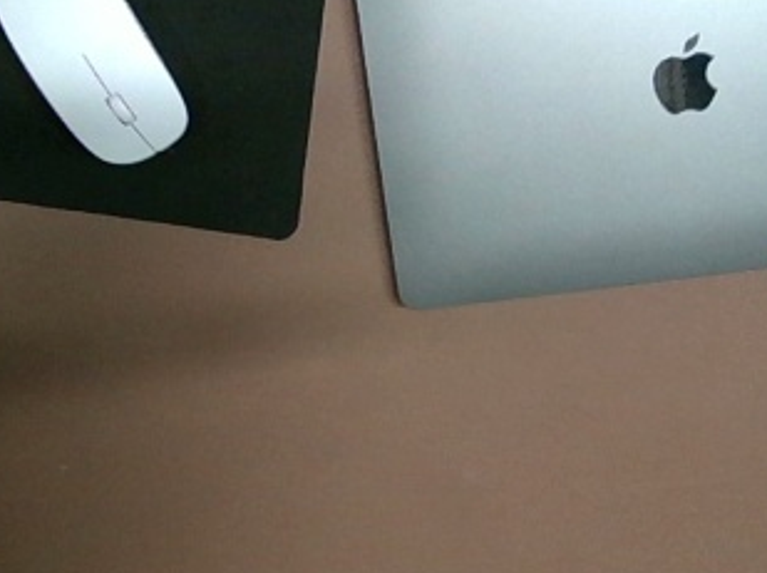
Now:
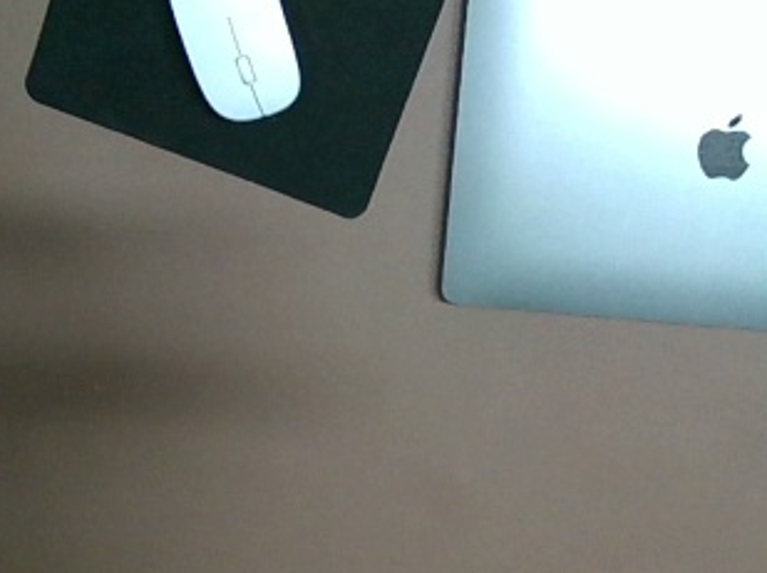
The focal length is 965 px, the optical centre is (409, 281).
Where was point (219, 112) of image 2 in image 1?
[107, 160]
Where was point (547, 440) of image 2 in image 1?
[551, 426]
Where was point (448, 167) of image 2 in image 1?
[376, 162]
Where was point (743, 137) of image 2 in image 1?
[704, 59]
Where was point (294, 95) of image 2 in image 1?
[183, 123]
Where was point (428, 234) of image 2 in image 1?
[371, 239]
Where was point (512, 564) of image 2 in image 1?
[541, 555]
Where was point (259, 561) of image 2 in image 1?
out of view
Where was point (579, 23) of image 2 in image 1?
out of view
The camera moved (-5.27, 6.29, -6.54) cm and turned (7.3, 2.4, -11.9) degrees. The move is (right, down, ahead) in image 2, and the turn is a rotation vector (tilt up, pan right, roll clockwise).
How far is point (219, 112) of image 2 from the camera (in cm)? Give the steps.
Match in image 1: (107, 160)
Lens distortion: small
With the camera's turn undone = (107, 160) rotated by (-7.3, -2.4, 11.9) degrees = (85, 218)
Disparity in x = 85 - 219 = -134 px
Pixels from centre = 85 - 409 = -324 px
Depth = (focal length * move right - pixels from centre * move ahead) / disparity = (965 * (-5.27) - (-324) * (-6.54)) / (-134) = (-5085.55 - 2118.96) / (-134) = -7204.51 / (-134) = 53.8 cm
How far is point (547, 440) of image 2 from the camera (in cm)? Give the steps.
Match in image 1: (551, 426)
Lens distortion: small
With the camera's turn undone = (551, 426) rotated by (-7.3, -2.4, 11.9) degrees = (467, 576)
Disparity in y = 576 - 440 = 136 px
Pixels from centre = 576 - 281 = 295 px
Depth = (focal length * move down - pixels from centre * move ahead) / disparity = (965 * 6.29 - 295 * (-6.54)) / 136 = (6069.85 - (-1929.3)) / 136 = 7999.15 / 136 = 58.8 cm
